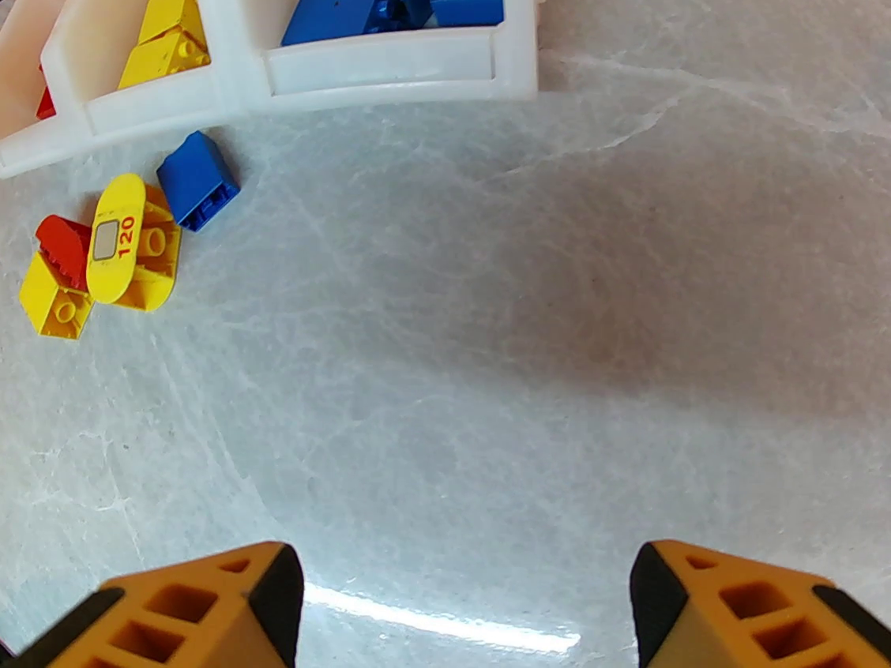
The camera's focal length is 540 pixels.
Input: Suppose the small red brick at (x=61, y=238) leans over sideways onto the blue brick at (x=197, y=179). Which side of the small red brick at (x=61, y=238) should be propped, left or right, camera's view?
Output: Right
Input: Dragging a cursor across the photo from the left edge to the right edge, which would it pass first, the blue brick at (x=197, y=179) or the yellow square brick at (x=53, y=302)?
Output: The yellow square brick
Input: Suppose I mirror this picture across its horizontal axis. Would the yellow square brick at (x=53, y=302) then appear on the right or left?
Output: Left
Input: If y increases upward from the bottom of the image, is the y of the blue brick at (x=197, y=179) minus the y of the yellow square brick at (x=53, y=302) negative or positive?
Output: Positive
